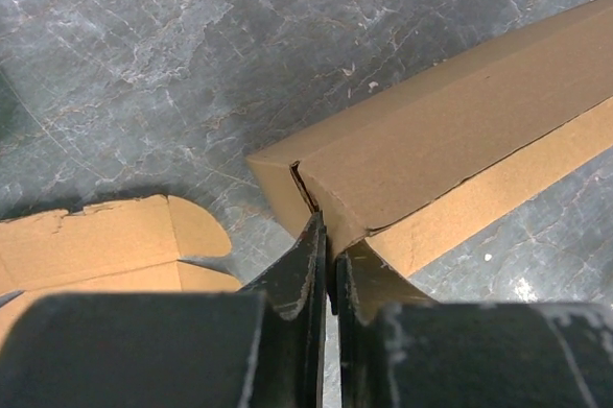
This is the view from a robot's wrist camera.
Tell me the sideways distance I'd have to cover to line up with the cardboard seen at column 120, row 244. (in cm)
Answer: About 15.1 cm to the left, I think.
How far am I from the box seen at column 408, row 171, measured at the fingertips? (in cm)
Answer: The box seen at column 408, row 171 is 3.6 cm away.
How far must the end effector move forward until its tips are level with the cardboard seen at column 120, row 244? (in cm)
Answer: 6.3 cm from the fingertips.
